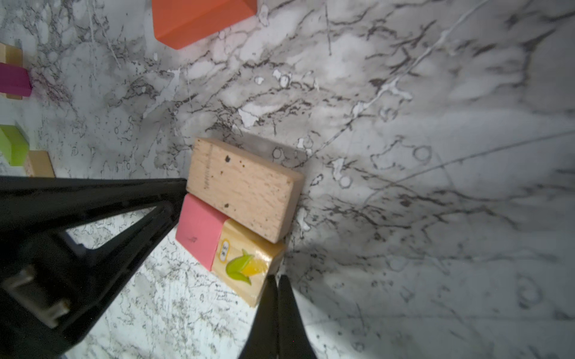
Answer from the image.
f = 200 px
Q: Suppose the picture is drawn on a screen starting at its top row. Which shows up first, the small tan block near (x=244, y=185) or the orange block near (x=186, y=20)?
A) the orange block
B) the small tan block
A: A) the orange block
Q: Does the orange block near (x=186, y=20) appear somewhere other than left of the photo's centre?
A) yes
B) no
A: B) no
